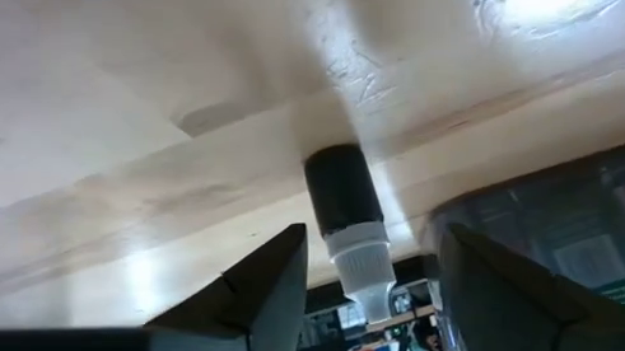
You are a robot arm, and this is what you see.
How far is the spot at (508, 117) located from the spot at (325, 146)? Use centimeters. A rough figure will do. Around 6 cm.
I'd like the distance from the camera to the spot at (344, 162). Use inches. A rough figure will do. Depth: 5 in.
